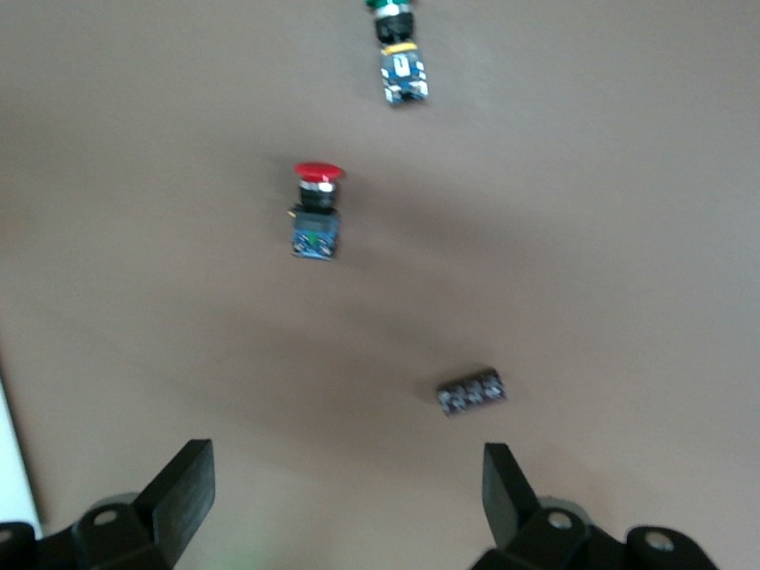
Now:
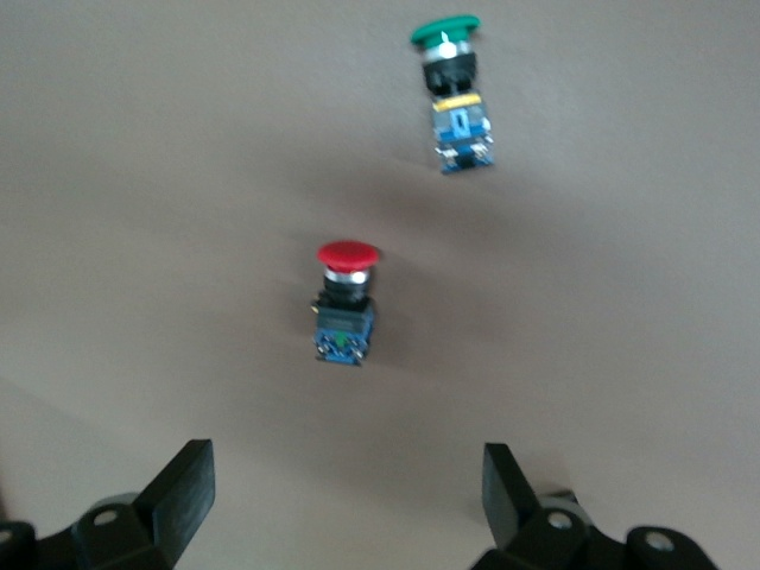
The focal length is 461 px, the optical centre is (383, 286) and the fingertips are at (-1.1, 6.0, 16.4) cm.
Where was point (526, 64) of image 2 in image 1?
[451, 25]
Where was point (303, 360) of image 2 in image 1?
[282, 262]
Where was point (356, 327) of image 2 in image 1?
[325, 227]
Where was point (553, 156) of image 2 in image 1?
[472, 94]
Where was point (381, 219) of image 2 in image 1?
[343, 144]
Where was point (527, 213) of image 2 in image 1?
[454, 138]
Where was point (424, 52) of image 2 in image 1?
[374, 11]
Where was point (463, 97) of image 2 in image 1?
[403, 44]
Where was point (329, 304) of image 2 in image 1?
[303, 209]
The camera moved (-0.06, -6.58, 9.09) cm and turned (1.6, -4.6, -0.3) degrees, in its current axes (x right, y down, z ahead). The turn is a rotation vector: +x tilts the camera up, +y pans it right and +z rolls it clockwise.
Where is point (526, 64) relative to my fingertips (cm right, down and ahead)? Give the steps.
In image 1: (451, 25)
Lens distortion: small
Without the rotation = (451, 25) rotated by (-1.6, 4.6, 0.3) degrees = (489, 38)
Shift in x = 489 − 526 = -37 px
Pixels from centre = 489 − 383 = 106 px
Depth = (focal length × move right − pixels from centre × move ahead) / shift = (461 × (-0.06) − 106 × 9.09) / (-37) = (-27.66 − 963.54) / (-37) = -991.2 / (-37) = 26.8 cm
Right of the camera ≈ 8.4 cm
Down from the camera ≈ -13.1 cm
Offset = (right, down, depth) − fingertips = (8.4, -13.1, 26.8) − (-1.1, 6.0, 16.4) = (9.5, -19.1, 10.4) cm
Between the fingers? no
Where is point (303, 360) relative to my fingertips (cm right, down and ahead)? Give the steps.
In image 1: (282, 262)
Lens distortion: small
Without the rotation = (282, 262) rotated by (-1.6, 4.6, 0.3) degrees = (320, 275)
Shift in y = 275 − 360 = -85 px
Pixels from centre = 275 − 286 = -11 px
Depth = (focal length × move down − pixels from centre × move ahead) / shift = (461 × (-6.58) − (-11) × 9.09) / (-85) = (-3033.38 − (-99.99)) / (-85) = -2933.39 / (-85) = 34.5 cm
Right of the camera = (x − centre x) × depth / focal length = (303 − 383) × 34.5 / 461 = -6.0 cm
Down from the camera = (y − centre y) × depth / focal length = (360 − 286) × 34.5 / 461 = 5.5 cm
Offset = (right, down, depth) − fingertips = (-6.0, 5.5, 34.5) − (-1.1, 6.0, 16.4) = (-4.9, -0.5, 18.1) cm
Between the fingers? no
